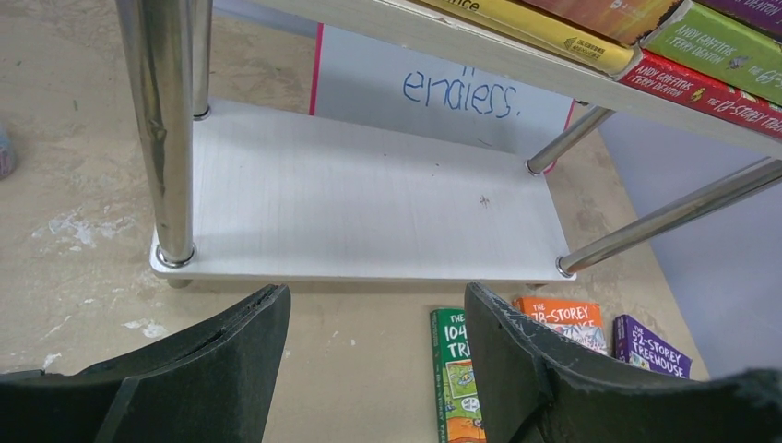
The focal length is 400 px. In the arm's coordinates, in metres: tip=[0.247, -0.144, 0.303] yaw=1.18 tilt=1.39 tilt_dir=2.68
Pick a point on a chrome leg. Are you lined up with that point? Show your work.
Chrome leg: pixel (758, 175)
Going straight down, the gripper lands at: (263, 396)
Gap right in the picture ~ 0.338 m
Gap up in the picture ~ 0.154 m
Picture right, in the arm's axes = (cos(yaw), sin(yaw)) = (cos(1.18), sin(1.18)) = (0.381, 0.925)
Picture up, in the arm's axes = (-sin(yaw), cos(yaw)) = (-0.925, 0.381)
Move = gap right * picture right + gap up * picture up = 0.338 * (0.381, 0.925) + 0.154 * (-0.925, 0.381) = (-0.014, 0.371) m
Target = tip + move = (0.247, -0.144) + (-0.014, 0.371) = (0.233, 0.227) m
Length of the move = sqrt((-0.014)**2 + 0.371**2) = 0.371 m
Lined up (within 0.02 m)? 0.371 >= 0.02, so no
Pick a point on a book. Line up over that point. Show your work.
Book: pixel (460, 424)
Going straight down, the gripper lands at: (263, 396)
Gap right in the picture ~ 0.204 m
Gap up in the picture ~ -0.018 m
Picture right, in the arm's axes = (cos(yaw), sin(yaw)) = (cos(1.18), sin(1.18)) = (0.381, 0.925)
Picture up, in the arm's axes = (-sin(yaw), cos(yaw)) = (-0.925, 0.381)
Move = gap right * picture right + gap up * picture up = 0.204 * (0.381, 0.925) + (-0.018) * (-0.925, 0.381) = (0.094, 0.182) m
Target = tip + move = (0.247, -0.144) + (0.094, 0.182) = (0.341, 0.038) m
Length of the move = sqrt(0.094**2 + 0.182**2) = 0.205 m
Lined up before moving (within 0.02 m)? 0.205 >= 0.02, so no
